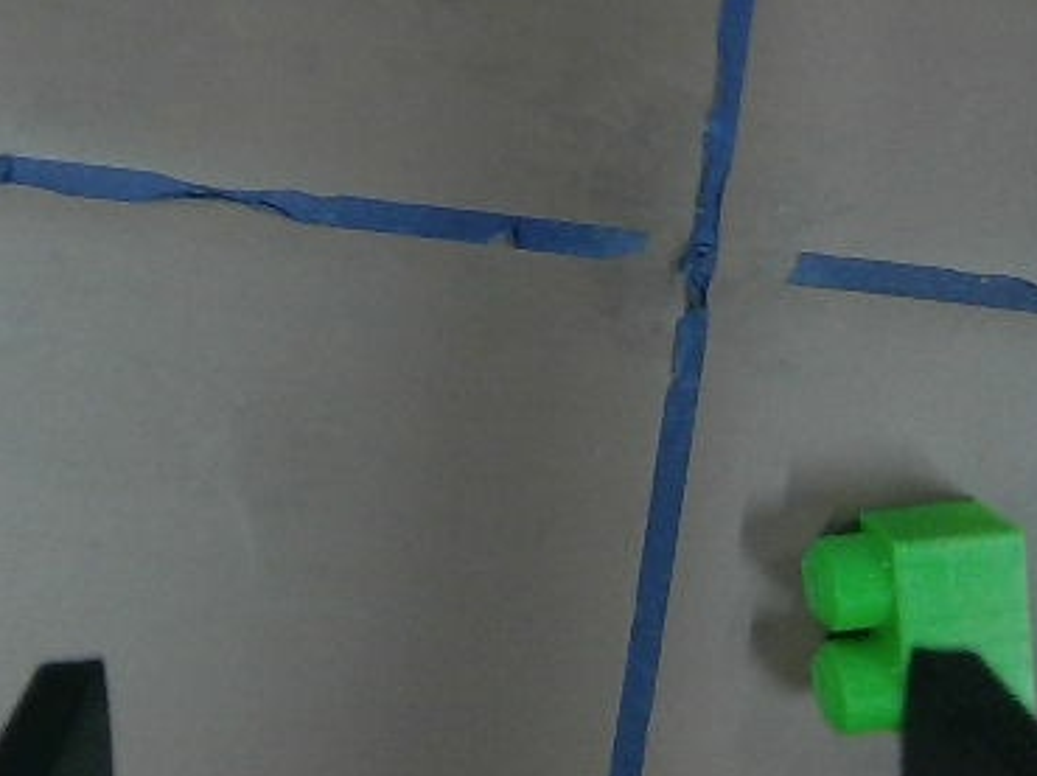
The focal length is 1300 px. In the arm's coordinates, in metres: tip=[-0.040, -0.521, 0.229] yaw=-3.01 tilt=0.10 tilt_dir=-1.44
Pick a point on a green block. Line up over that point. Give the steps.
Green block: pixel (931, 578)
Where the gripper would land: (446, 399)
Gap right in the image ≈ 0.135 m
Gap up in the image ≈ -0.048 m
Image right, in the arm's axes = (cos(yaw), sin(yaw)) = (cos(-3.01), sin(-3.01)) = (-0.991, -0.131)
Image up, in the arm's axes = (-sin(yaw), cos(yaw)) = (0.131, -0.991)
Move = gap right × image right + gap up × image up = 0.135 × (-0.991, -0.131) + (-0.048) × (0.131, -0.991) = (-0.140, 0.030) m
Target = tip + move = (-0.040, -0.521) + (-0.140, 0.030) = (-0.180, -0.491) m
Length of the move = √((-0.140)² + 0.030²) = 0.143 m
Lined up already (within 0.02 m)? 0.143 ≥ 0.02, so no
